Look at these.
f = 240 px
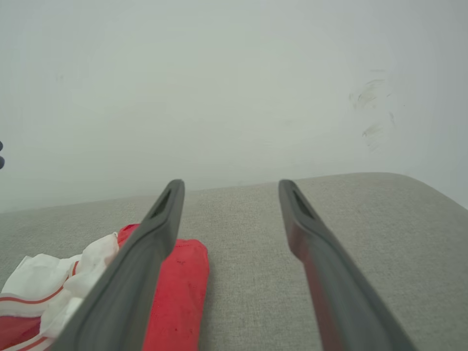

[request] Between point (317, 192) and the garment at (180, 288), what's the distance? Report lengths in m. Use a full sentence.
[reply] The direct distance between point (317, 192) and the garment at (180, 288) works out to 0.289 metres.
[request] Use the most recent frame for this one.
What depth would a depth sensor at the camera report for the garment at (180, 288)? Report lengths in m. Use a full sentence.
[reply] The garment at (180, 288) appears at a camera distance of 0.201 metres.
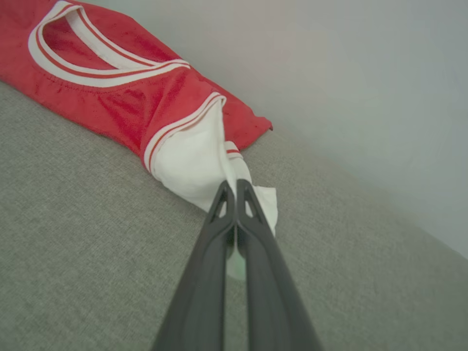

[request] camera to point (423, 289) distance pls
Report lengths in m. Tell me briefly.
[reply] By my estimate, point (423, 289) is 0.222 metres from the camera.
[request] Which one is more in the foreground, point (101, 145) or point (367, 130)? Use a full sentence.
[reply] Between point (367, 130) and point (101, 145), the nearer to the camera turns out to be point (101, 145).
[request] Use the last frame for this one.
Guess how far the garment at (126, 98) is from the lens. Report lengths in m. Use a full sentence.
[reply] The garment at (126, 98) has a depth from the camera of 0.211 metres.
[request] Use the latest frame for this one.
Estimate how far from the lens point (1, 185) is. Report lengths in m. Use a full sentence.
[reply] The estimated depth of point (1, 185) from the camera is 0.155 metres.
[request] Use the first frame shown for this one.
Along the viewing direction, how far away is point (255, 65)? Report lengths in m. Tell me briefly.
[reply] Point (255, 65) appears at a camera distance of 0.539 metres.
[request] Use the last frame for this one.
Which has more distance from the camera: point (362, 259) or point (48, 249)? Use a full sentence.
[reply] Comparing point (362, 259) and point (48, 249), the more distant object is point (362, 259).
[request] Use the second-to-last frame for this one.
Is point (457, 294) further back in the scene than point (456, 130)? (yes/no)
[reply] No.
